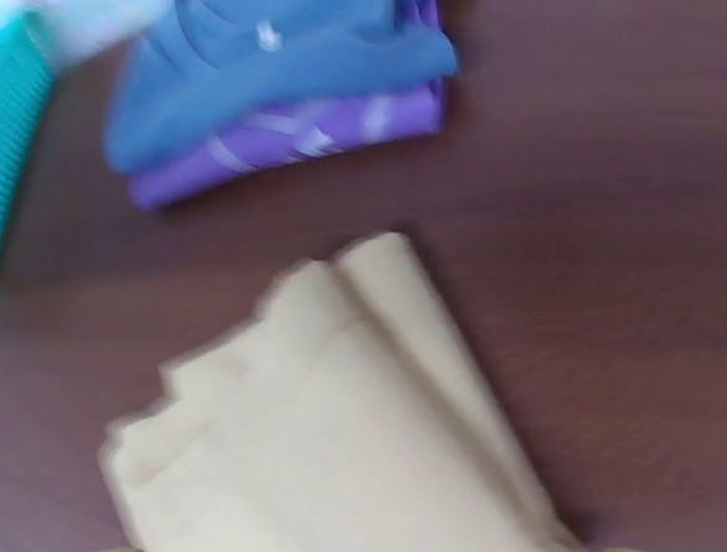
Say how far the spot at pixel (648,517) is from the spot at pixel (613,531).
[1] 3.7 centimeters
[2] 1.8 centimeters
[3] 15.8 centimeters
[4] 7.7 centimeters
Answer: 2
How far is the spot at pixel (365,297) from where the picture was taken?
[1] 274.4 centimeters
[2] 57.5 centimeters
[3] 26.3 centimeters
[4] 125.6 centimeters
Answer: 3
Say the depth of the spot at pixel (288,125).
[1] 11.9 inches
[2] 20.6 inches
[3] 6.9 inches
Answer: 1
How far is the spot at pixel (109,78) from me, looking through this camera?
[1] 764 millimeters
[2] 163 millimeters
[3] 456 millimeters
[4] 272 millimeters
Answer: 3
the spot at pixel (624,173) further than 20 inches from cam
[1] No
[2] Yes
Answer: 1
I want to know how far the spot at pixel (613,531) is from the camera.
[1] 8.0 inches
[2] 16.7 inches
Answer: 1
